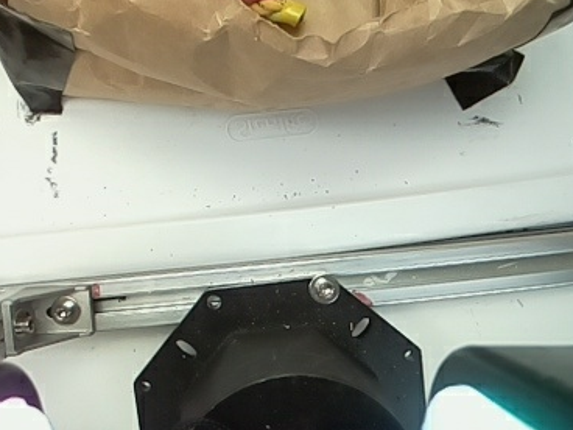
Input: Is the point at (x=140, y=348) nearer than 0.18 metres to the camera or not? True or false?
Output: False.
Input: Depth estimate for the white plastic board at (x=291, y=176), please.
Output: It's roughly 0.286 metres from the lens.
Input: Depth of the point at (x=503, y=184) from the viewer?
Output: I'd estimate 0.297 metres.
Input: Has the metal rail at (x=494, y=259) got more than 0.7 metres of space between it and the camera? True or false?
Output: False.
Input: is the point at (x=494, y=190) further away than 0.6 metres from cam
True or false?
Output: False.
